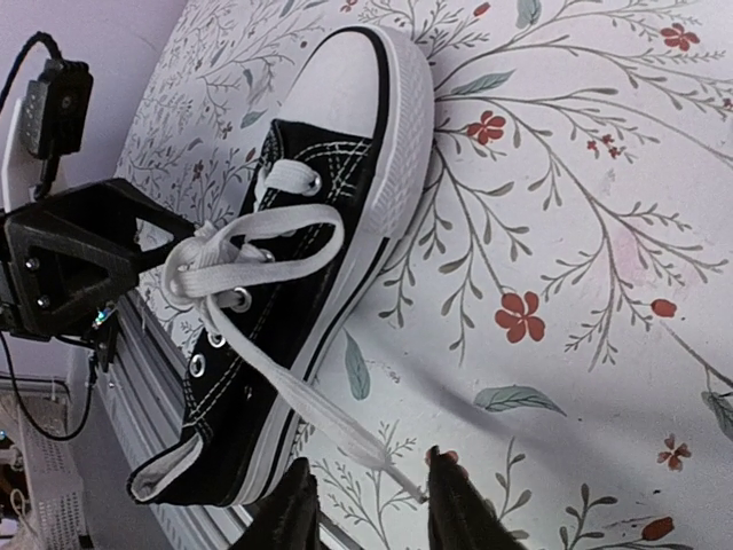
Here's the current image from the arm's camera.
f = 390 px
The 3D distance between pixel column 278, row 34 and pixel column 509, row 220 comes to 23.9 centimeters.
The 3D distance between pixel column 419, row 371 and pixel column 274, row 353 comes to 5.7 centimeters.
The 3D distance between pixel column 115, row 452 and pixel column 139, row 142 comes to 40.2 centimeters.
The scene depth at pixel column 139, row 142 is 45.5 centimeters.
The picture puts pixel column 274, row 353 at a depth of 14.9 centimeters.
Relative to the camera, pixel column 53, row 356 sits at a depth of 57.0 centimeters.
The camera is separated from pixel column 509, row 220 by 13.1 centimeters.
